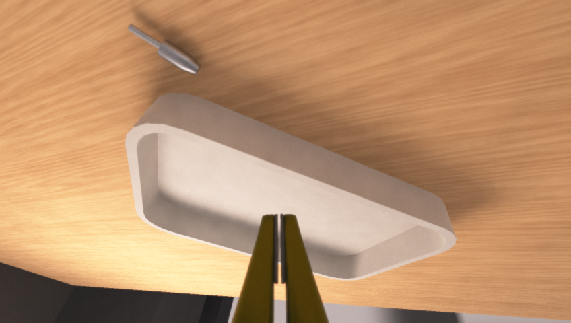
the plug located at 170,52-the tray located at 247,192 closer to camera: The plug.
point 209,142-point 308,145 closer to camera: Point 209,142.
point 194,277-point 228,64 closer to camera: Point 228,64.
